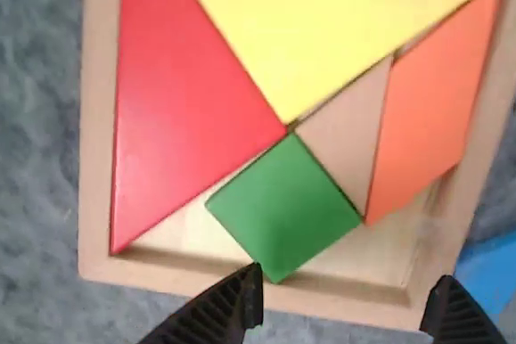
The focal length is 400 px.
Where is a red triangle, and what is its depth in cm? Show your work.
Pixel: (179, 134)
Edge pixels: (114, 125), (285, 132)
Size in the image = sqrt((285 - 114)**2 + (132 - 125)**2) = 171 px
Actual size ~ 5.3 cm
Distance = focal length * actual size / size in the image = 400 * 5.3 / 171 = 12.4 cm
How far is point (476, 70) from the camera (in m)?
0.12
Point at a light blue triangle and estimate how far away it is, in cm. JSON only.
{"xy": [499, 262], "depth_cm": 13.9}
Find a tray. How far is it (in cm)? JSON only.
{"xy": [135, 268], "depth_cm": 14.0}
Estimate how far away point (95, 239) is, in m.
0.14
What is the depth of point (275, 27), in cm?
11.4
